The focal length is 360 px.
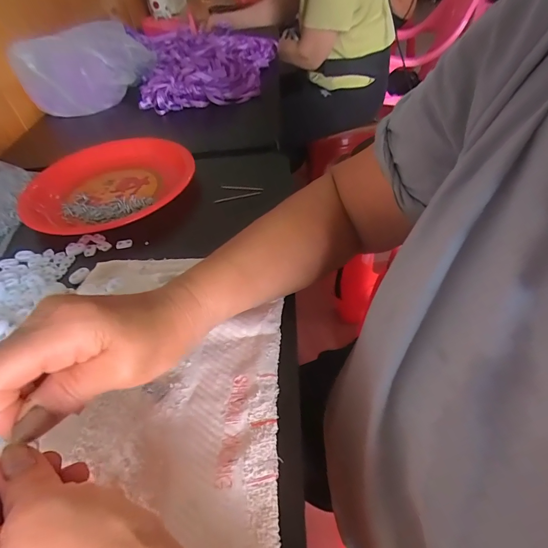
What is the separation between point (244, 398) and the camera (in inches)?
10.68

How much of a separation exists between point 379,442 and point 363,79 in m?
1.181

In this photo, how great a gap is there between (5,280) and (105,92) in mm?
495

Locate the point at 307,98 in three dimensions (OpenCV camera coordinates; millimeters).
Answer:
(105, -551, 1138)

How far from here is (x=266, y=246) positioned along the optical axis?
11.80 inches

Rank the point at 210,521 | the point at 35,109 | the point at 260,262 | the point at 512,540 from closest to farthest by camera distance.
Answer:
the point at 512,540 → the point at 210,521 → the point at 260,262 → the point at 35,109

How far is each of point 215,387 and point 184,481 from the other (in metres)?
0.067

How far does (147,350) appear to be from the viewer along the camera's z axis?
0.205 m

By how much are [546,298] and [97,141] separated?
33.21 inches

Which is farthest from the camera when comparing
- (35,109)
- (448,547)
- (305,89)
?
(305,89)

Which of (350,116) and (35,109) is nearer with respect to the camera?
(35,109)

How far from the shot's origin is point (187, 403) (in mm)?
278

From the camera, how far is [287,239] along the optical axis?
0.308 m

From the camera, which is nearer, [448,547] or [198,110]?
[448,547]

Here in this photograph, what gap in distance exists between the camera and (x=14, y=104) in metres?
0.669

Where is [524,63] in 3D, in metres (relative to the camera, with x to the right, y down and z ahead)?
(0.127, -0.107, 0.184)

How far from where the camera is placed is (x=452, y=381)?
0.194 meters

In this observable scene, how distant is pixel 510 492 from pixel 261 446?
0.143m

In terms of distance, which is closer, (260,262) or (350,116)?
(260,262)

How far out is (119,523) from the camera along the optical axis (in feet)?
0.489

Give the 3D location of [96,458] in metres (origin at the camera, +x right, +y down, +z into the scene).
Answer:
(-0.126, 0.130, 0.256)

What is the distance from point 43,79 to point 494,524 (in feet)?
2.622

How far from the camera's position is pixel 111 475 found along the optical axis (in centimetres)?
24.7
